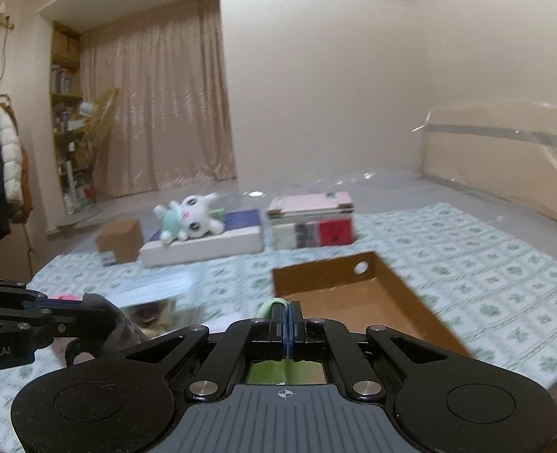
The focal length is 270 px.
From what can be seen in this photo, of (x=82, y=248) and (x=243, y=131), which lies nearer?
(x=82, y=248)

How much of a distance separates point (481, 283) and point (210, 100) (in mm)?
2197

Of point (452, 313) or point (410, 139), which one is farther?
point (410, 139)

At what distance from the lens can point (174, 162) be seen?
7.299 ft

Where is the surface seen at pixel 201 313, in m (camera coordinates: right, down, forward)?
(-0.153, 0.169, 0.517)

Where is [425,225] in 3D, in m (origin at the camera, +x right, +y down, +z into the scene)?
(0.476, -0.008, 0.823)

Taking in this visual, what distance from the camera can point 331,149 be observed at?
1603mm

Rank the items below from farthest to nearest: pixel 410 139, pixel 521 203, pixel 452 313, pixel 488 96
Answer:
pixel 410 139, pixel 488 96, pixel 521 203, pixel 452 313

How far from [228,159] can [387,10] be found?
168.0 centimetres

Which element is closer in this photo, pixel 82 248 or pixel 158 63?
pixel 82 248

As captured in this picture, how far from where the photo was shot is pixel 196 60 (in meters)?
1.991

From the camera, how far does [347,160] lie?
1.632 metres

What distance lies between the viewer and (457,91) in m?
1.245

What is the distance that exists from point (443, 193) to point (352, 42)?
1.072m

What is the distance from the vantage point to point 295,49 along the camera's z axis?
4.620 feet

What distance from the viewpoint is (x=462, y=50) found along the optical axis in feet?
3.631

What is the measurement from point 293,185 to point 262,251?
913mm

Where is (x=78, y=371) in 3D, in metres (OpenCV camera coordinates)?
(-0.053, 0.037, 0.051)

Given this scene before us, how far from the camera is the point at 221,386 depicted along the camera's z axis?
0.055 m

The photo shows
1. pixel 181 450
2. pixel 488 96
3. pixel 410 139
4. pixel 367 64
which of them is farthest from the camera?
pixel 410 139

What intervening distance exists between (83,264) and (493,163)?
1.812 metres

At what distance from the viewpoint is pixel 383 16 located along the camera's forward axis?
4.488 ft

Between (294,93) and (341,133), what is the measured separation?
364 millimetres
